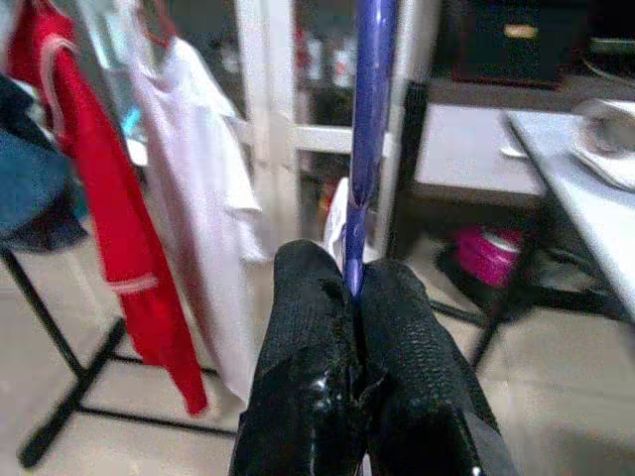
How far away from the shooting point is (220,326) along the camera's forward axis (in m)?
0.649

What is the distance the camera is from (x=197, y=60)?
0.434m

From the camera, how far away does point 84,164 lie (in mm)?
451

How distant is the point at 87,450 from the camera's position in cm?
88.5

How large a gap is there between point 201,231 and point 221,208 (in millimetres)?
90

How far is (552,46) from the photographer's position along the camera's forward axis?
2.959 ft

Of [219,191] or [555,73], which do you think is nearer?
[219,191]

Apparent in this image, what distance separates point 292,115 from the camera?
1.037 metres

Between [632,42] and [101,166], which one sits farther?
[632,42]

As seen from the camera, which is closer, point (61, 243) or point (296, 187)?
point (61, 243)

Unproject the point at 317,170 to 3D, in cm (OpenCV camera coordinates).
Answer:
(0.3, -18.3, 116.8)

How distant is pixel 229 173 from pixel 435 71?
2.557 feet

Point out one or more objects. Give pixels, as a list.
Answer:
- purple hanger (371, 118)

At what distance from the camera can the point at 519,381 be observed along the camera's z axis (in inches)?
38.60

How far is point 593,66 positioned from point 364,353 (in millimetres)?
1284

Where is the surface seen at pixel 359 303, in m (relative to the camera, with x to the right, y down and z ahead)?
(0.008, 0.013, 0.076)

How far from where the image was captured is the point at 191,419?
929 mm

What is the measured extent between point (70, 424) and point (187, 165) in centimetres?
77.7
